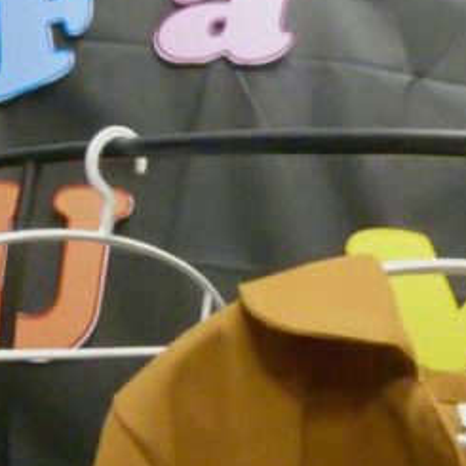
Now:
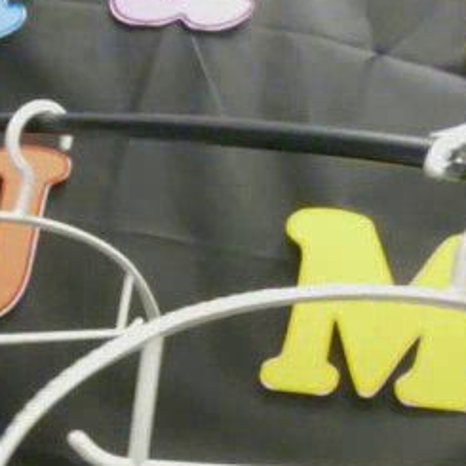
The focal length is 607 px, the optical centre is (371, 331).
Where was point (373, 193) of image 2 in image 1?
[428, 209]
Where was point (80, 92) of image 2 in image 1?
[136, 130]
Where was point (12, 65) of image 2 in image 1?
[65, 109]
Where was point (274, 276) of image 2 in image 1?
hidden
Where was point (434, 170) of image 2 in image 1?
out of view
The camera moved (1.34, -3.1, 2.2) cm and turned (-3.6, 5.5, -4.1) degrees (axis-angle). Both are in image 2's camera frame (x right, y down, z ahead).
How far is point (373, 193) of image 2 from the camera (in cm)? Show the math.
Same point in image 1: (428, 209)
Lens distortion: too large to triangulate
Depth ~ 86.8 cm
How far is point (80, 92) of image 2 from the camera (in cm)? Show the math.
Same point in image 1: (136, 130)
Lens distortion: too large to triangulate
Depth ~ 76.3 cm
